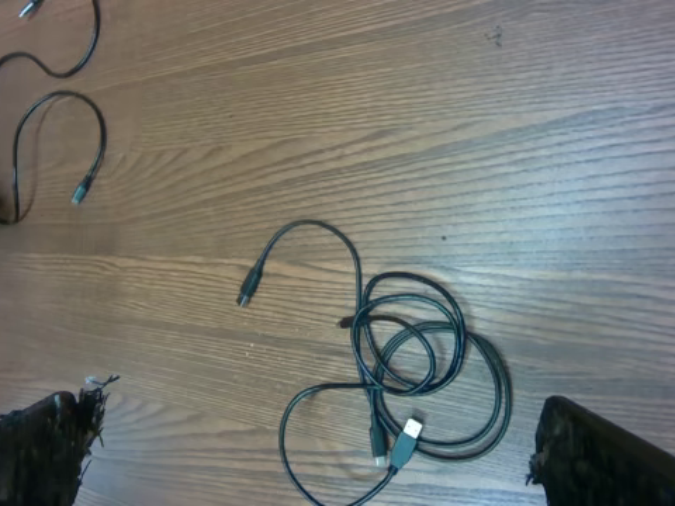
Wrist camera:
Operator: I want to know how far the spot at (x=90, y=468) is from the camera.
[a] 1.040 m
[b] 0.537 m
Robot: b
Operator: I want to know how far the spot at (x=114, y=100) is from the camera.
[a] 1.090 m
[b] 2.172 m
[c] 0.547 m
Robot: c
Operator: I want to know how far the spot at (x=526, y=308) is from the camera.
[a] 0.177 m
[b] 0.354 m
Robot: b
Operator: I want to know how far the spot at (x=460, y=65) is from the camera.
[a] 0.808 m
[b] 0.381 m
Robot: b
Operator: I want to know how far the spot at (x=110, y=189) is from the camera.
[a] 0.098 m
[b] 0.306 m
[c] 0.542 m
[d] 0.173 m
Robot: c
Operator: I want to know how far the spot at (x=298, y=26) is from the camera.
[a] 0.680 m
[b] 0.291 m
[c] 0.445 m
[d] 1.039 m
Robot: c
